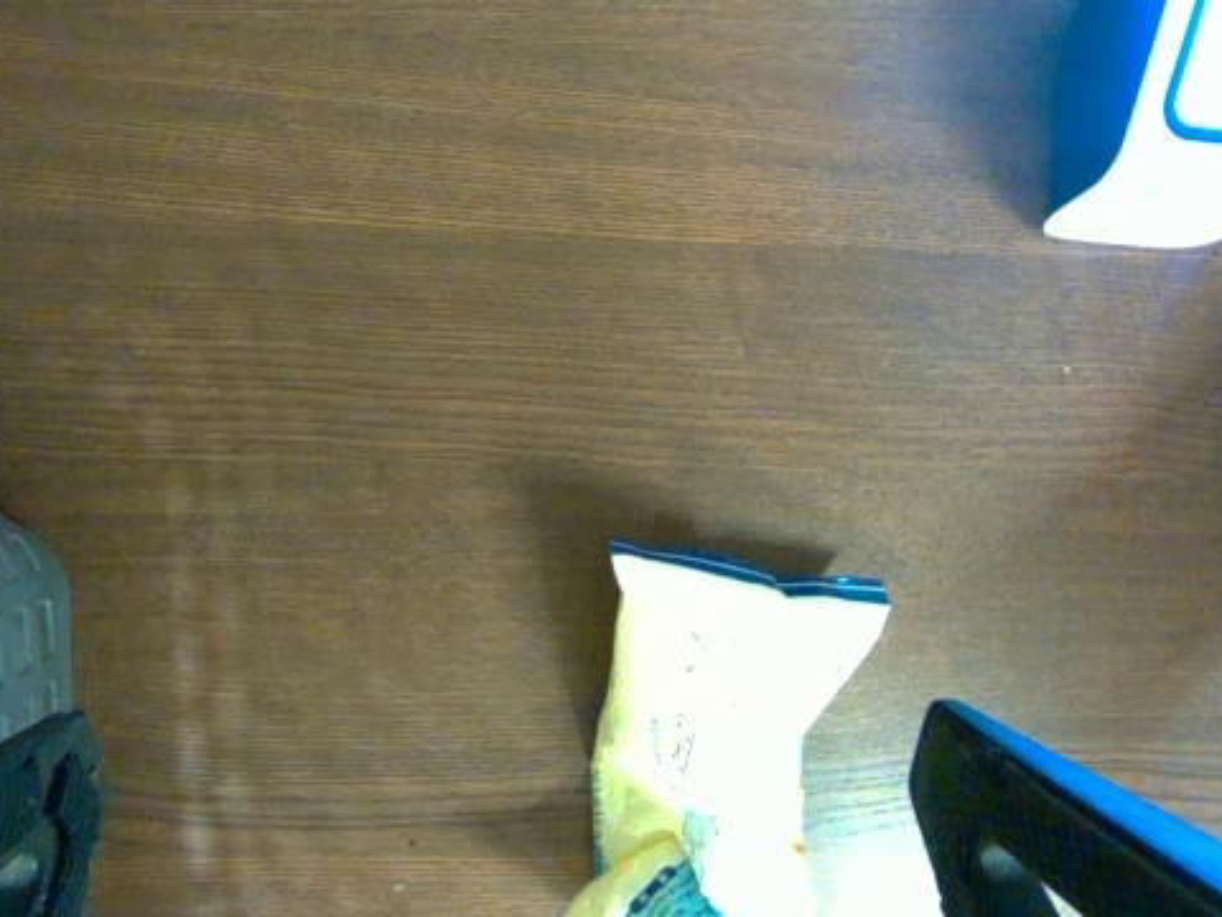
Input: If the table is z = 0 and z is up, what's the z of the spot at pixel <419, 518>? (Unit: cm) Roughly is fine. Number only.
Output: 0
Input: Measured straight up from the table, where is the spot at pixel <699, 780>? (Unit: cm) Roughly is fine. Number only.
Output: 5
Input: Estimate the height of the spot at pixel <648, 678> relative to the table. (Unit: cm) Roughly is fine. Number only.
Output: 5
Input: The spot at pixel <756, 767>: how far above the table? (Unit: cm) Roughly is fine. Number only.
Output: 4
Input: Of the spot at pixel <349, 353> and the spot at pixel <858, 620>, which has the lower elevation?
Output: spot at pixel <349, 353>
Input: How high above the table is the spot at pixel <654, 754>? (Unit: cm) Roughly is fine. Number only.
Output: 4
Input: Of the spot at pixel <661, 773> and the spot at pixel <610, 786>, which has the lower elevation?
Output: spot at pixel <610, 786>
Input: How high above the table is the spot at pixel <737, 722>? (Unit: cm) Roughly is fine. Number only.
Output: 5
